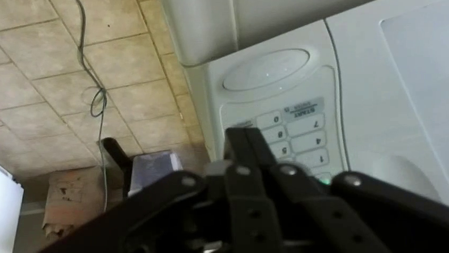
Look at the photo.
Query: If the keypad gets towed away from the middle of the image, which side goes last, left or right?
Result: left
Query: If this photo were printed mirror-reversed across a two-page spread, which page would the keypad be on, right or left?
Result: left
